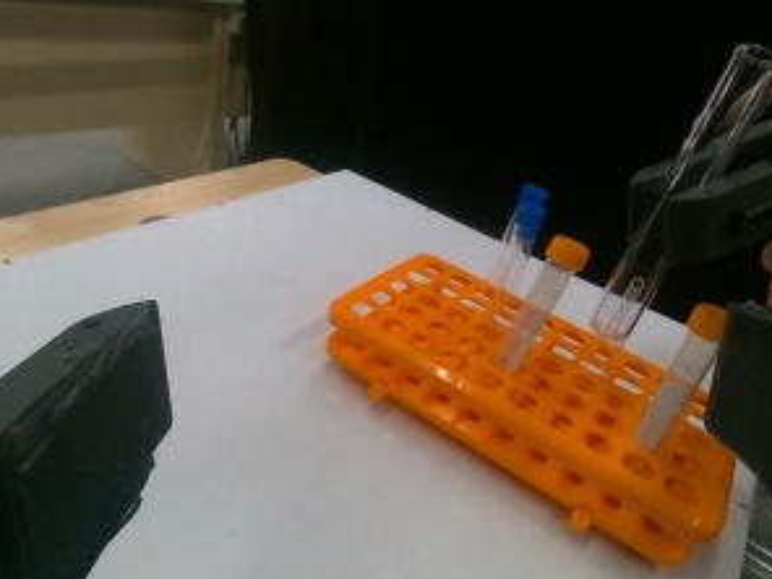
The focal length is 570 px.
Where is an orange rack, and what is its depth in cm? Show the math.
Pixel: (546, 415)
Edges: (342, 296), (725, 509)
Apparent span = √((725 - 342)² + (509 - 296)²) = 438 px
True span ≈ 24.1 cm
Depth = focal length × true span / apparent span = 570 × 24.1 / 438 = 31.4 cm
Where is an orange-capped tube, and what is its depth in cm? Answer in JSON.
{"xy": [567, 254], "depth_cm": 30.0}
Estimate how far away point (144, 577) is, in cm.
24.5
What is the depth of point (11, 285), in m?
0.39
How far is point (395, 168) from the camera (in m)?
1.43
